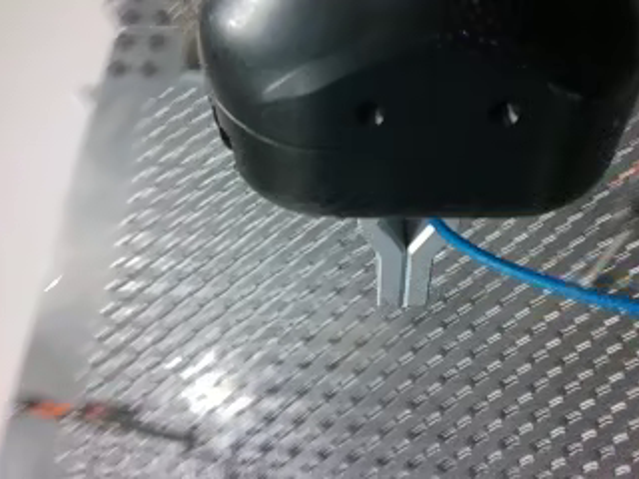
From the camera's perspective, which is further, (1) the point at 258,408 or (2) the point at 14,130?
(2) the point at 14,130

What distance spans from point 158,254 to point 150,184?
6.4 centimetres

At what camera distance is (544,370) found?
40.6 cm

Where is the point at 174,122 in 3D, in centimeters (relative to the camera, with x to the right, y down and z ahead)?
(-12.4, -10.0, 53.4)

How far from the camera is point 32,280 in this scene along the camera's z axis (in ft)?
1.65

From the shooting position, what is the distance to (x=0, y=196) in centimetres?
54.4

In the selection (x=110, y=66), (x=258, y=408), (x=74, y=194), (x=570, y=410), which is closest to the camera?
(x=570, y=410)

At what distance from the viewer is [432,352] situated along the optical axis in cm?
42.2

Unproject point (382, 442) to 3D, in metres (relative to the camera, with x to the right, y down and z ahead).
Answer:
(0.042, 0.136, 0.403)

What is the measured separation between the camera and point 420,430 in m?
0.40

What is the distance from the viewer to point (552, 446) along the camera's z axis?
0.39 metres

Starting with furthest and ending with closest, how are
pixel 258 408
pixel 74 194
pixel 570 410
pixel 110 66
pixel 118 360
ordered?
pixel 110 66, pixel 74 194, pixel 118 360, pixel 258 408, pixel 570 410

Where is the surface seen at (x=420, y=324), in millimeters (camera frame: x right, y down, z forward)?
(73, 61, 432)

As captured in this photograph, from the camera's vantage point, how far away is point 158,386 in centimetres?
44.2

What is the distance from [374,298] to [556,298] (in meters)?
0.13

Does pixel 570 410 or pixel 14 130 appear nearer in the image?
pixel 570 410

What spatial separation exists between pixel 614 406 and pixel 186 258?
325mm

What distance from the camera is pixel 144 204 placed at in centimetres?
50.5

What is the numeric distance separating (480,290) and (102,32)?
0.44 m

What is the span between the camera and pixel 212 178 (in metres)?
0.51

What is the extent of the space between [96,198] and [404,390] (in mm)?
295

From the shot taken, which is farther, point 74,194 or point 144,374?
point 74,194

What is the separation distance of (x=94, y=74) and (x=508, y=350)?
44.9 cm
